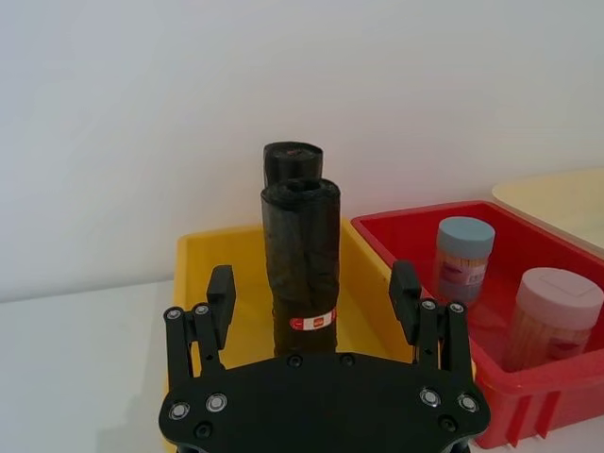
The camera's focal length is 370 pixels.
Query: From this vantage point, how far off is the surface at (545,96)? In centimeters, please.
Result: 46.1
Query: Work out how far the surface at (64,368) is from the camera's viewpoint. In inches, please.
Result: 12.6
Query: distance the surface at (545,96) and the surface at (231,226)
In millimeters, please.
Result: 420
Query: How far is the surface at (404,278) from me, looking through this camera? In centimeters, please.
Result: 16.3
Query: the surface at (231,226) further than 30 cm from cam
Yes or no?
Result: Yes.
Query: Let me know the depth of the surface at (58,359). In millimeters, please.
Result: 330
